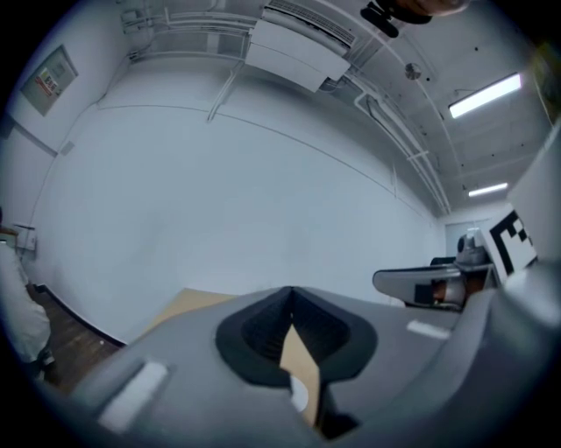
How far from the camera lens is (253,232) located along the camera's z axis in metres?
0.85

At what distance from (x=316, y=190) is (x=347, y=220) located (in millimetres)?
415

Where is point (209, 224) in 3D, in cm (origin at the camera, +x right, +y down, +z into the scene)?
(-45.5, 0.8, 75.3)

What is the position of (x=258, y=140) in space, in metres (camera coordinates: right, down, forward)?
(-0.202, -0.657, 0.937)

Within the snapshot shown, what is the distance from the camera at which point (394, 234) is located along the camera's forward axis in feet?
4.93

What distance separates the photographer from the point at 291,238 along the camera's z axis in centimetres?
93.8

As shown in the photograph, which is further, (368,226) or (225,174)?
(368,226)

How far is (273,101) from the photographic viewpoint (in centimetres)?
104.8

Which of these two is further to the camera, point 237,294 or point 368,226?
point 368,226

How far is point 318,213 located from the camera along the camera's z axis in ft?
3.45

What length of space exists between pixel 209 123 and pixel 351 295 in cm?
193.4

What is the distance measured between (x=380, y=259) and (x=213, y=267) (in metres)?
1.69

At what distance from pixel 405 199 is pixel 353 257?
1749 millimetres

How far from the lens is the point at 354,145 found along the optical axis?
1403 millimetres

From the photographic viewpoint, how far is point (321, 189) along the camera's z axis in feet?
3.59

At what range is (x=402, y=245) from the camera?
5.238 feet

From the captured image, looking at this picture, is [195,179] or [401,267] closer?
[195,179]

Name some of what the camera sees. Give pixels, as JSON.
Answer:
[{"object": "white bowl", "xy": [300, 396]}]
